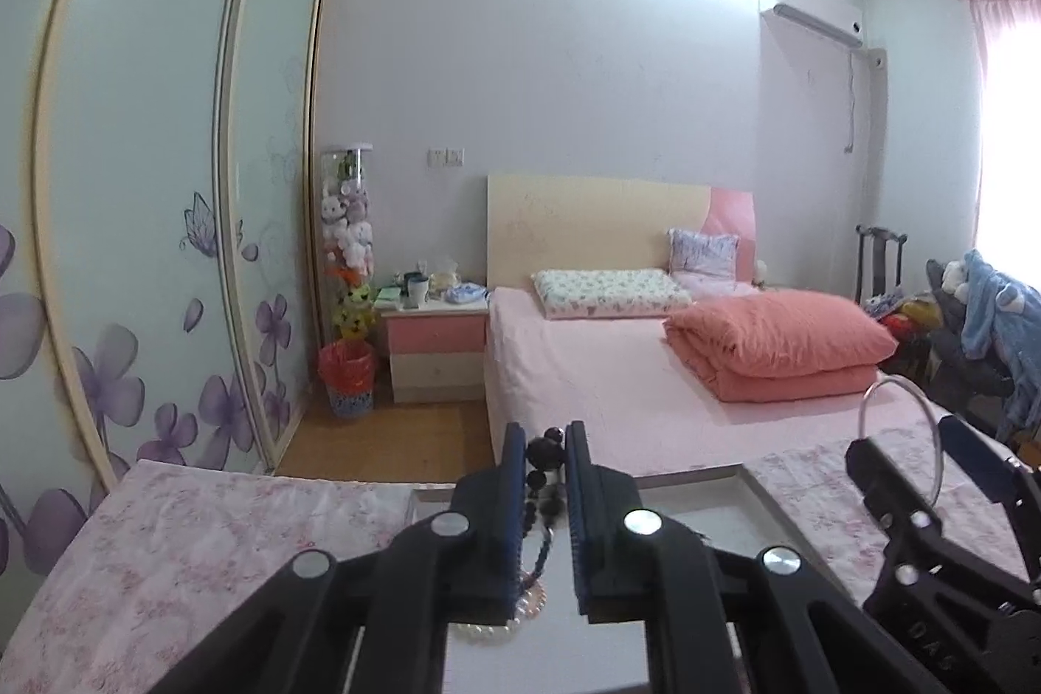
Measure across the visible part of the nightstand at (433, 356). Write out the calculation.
Real span: about 46.5 cm
Endpoints: (431, 299), (436, 401)
Apparent span = sqrt((436 - 431)^2 + (401 - 299)^2) = 102 px
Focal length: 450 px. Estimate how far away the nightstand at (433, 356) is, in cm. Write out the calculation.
Depth = focal length * real span / apparent span = 450 * 46.5 / 102 = 205.1 cm
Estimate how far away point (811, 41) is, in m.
2.12
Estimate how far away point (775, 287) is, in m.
2.60
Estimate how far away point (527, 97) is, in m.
2.02
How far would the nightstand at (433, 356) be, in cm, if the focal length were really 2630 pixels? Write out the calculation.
Depth = focal length * real span / apparent span = 2630 * 46.5 / 102 = 1199.0 cm
